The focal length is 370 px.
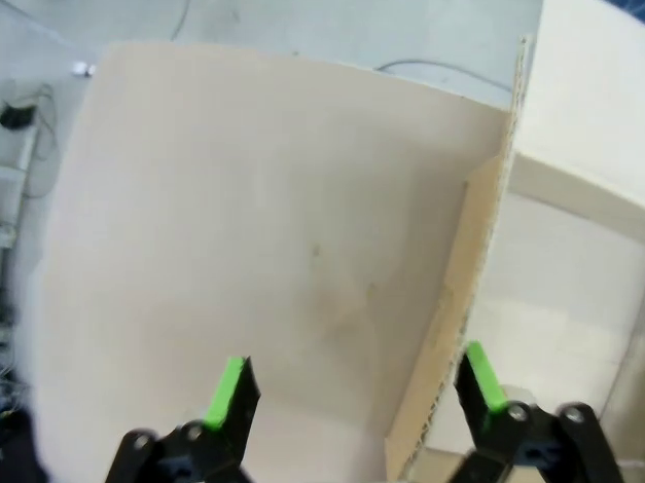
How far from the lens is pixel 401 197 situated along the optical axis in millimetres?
309

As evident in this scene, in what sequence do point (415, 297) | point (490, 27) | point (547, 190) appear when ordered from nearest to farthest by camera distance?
point (547, 190), point (415, 297), point (490, 27)

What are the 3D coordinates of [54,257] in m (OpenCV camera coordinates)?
(-0.311, 0.015, 0.353)

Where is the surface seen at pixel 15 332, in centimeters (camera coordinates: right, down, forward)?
(-153.8, 43.0, 137.0)

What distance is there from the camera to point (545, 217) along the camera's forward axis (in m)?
0.292

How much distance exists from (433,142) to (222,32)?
1336 millimetres

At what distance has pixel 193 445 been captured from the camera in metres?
0.088

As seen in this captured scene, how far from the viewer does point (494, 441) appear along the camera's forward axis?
0.078 metres

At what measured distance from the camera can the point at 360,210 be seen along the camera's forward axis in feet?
1.026

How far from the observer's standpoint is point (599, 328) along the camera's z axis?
28.6 centimetres

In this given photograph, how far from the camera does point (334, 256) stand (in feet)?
1.035

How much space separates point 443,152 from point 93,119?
36.9 centimetres

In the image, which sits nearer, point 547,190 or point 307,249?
point 547,190

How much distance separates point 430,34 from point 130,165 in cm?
125.3

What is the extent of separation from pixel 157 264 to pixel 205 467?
0.287m

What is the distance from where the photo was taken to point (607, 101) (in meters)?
0.180

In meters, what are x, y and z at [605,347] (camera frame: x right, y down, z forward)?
(0.282, 0.103, 0.284)

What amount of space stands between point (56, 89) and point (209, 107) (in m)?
1.721

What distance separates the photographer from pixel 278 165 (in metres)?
0.321

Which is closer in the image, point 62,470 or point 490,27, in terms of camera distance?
point 62,470

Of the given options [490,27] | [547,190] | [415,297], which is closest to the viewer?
[547,190]

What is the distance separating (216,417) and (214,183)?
0.259 metres

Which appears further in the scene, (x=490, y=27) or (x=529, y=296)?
(x=490, y=27)
